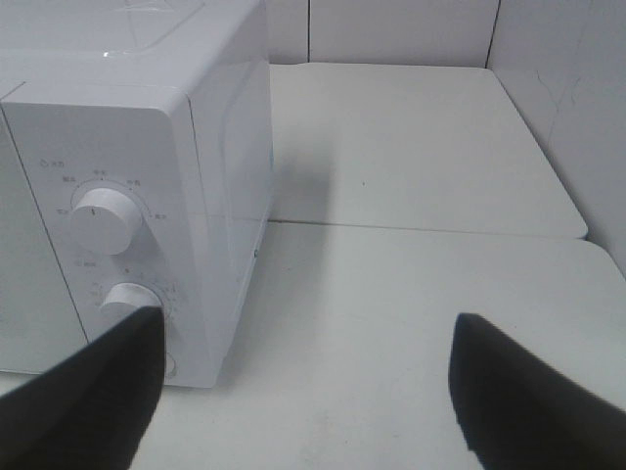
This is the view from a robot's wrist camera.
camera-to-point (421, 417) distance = 15.0 inches.
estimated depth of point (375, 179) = 26.1 inches.
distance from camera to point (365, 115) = 32.7 inches.
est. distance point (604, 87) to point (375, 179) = 11.3 inches.
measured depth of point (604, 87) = 22.5 inches.
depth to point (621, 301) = 19.0 inches.
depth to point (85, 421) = 3.0 inches.
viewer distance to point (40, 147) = 10.8 inches.
